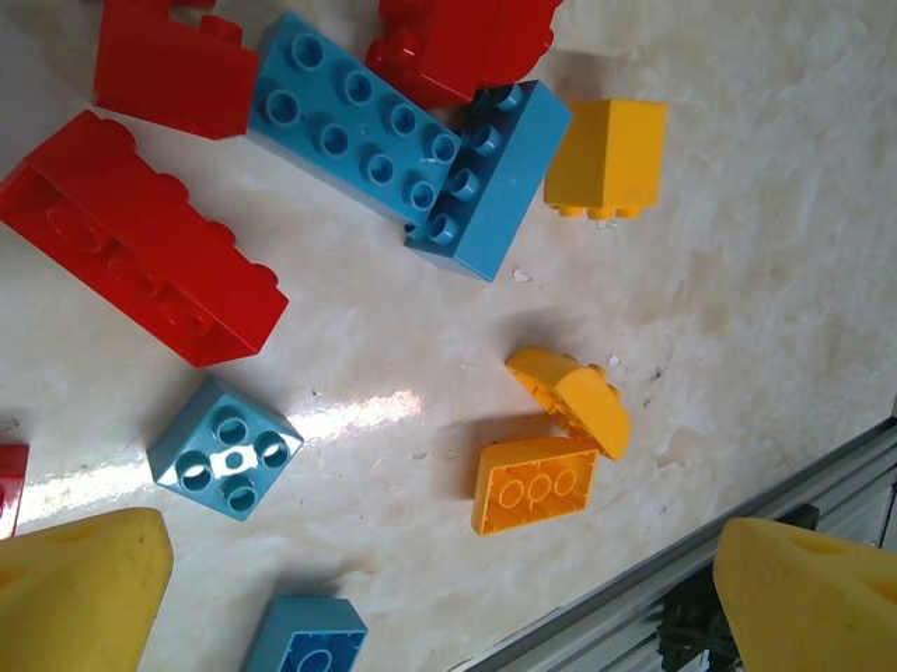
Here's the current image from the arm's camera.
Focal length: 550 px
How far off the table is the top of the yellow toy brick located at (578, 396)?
It reaches 32 mm.
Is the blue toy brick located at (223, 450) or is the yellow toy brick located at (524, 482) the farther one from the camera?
The yellow toy brick is deeper.
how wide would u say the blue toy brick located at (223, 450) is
Probably around 36 mm.
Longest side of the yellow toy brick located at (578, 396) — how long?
It comes to about 62 mm.
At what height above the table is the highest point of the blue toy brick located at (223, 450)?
Its top is 23 mm up.
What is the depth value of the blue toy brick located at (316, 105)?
Estimated at 150 mm.
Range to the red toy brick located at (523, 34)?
It's 166 mm away.
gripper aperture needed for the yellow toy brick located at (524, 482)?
I'd estimate 36 mm.
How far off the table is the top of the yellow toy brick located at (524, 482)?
It reaches 24 mm.
